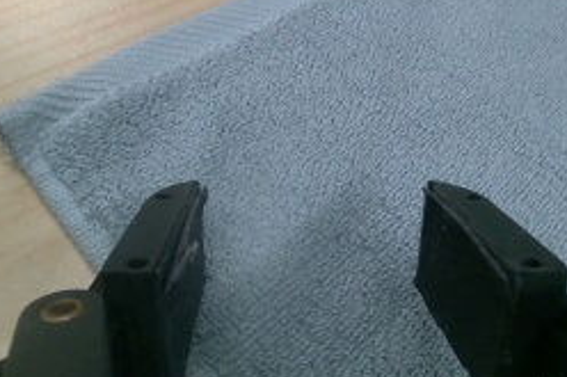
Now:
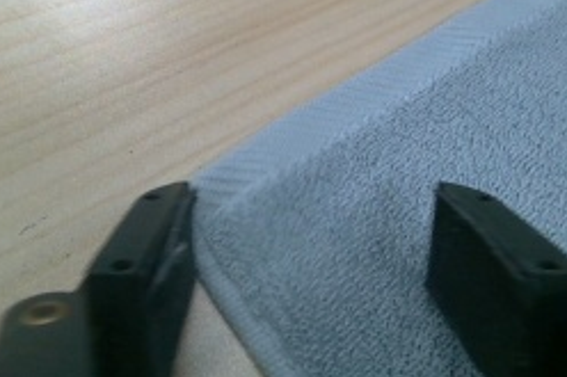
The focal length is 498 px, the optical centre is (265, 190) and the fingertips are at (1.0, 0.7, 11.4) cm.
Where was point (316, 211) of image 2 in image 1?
[153, 125]
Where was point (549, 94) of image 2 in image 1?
[388, 29]
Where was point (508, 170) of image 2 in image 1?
[343, 91]
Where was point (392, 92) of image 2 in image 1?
[241, 24]
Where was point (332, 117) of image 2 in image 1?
[180, 45]
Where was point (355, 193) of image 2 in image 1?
[193, 109]
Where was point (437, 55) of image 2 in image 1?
out of view
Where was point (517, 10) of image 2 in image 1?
out of view
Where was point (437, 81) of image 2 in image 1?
[286, 15]
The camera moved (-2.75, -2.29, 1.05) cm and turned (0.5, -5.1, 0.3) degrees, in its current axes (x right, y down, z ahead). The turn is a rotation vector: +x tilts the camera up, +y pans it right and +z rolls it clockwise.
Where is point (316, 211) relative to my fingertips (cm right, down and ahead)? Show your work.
In image 1: (153, 125)
Lens distortion: small
Corrected for the turn = (153, 125) rotated by (-0.5, 5.1, -0.3) degrees = (199, 131)
Shift in x = 199 − 316 = -117 px
Pixels from centre = 199 − 265 = -66 px
Depth = (focal length × move right − pixels from centre × move ahead) ÷ shift = (498 × (-2.75) − (-66) × 1.05) ÷ (-117) = (-1369.5 − (-69.3)) ÷ (-117) = -1300.2 ÷ (-117) = 11.1 cm
Right of the camera = (x − centre x) × depth ÷ focal length = (316 − 265) × 11.1 ÷ 498 = 1.1 cm
Down from the camera = (y − centre y) × depth ÷ focal length = (211 − 190) × 11.1 ÷ 498 = 0.5 cm
From the fingertips = (right, down, depth) − fingertips = (1.1, 0.5, 11.1) − (1.0, 0.7, 11.4) = (0.1, -0.2, -0.3) cm
Between the fingers? yes
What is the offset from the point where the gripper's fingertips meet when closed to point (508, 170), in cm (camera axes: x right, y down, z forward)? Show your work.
In image 1: (343, 91)
Lens distortion: small
Corrected for the turn = (343, 91) rotated by (-0.5, 5.1, -0.3) degrees = (388, 93)
Shift in x = 388 − 508 = -120 px
Pixels from centre = 388 − 265 = 123 px
Depth = (focal length × move right − pixels from centre × move ahead) ÷ shift = (498 × (-2.75) − 123 × 1.05) ÷ (-120) = (-1369.5 − 129.15) ÷ (-120) = -1498.65 ÷ (-120) = 12.5 cm
Right of the camera = (x − centre x) × depth ÷ focal length = (508 − 265) × 12.5 ÷ 498 = 6.1 cm
Down from the camera = (y − centre y) × depth ÷ focal length = (170 − 190) × 12.5 ÷ 498 = -0.5 cm
From the fingertips = (right, down, depth) − fingertips = (6.1, -0.5, 12.5) − (1.0, 0.7, 11.4) = (5.1, -1.2, 1.1) cm
Between the fingers? no
